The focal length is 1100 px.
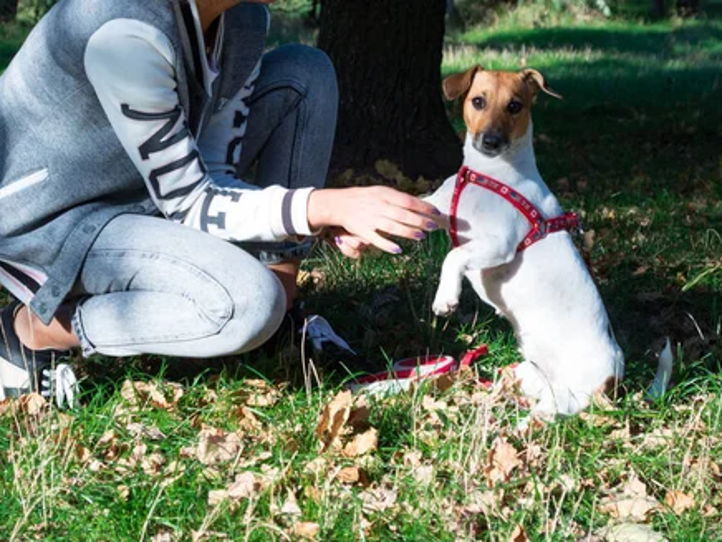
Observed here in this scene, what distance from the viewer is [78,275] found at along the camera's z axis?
9.76 ft

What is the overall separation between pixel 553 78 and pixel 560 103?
143 centimetres

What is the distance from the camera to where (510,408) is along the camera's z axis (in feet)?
9.95

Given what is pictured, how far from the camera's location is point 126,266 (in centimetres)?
291

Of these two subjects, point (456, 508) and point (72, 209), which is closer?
point (456, 508)

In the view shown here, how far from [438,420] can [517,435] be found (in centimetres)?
22

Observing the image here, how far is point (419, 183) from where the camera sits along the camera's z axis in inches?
217

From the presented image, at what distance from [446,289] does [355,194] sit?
398 millimetres

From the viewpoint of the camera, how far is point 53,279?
2.94 m

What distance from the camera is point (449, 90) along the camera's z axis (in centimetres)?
304

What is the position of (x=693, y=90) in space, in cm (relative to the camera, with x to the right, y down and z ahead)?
(282, -153, 931)

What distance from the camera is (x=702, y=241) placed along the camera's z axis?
15.0ft

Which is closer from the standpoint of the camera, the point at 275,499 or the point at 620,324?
the point at 275,499

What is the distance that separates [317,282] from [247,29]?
1308mm

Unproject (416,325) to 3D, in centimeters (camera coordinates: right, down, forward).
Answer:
(19, 19, 374)

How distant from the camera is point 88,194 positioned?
298 cm

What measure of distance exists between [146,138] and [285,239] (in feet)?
1.41

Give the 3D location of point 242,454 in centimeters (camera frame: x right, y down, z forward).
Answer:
(-30, 46, 276)

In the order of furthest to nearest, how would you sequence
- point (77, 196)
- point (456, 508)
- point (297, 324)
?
point (297, 324)
point (77, 196)
point (456, 508)

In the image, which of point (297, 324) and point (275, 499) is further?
point (297, 324)

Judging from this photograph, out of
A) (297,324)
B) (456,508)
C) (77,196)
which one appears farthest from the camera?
(297,324)

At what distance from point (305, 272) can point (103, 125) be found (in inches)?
59.0

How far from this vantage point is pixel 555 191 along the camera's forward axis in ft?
19.0
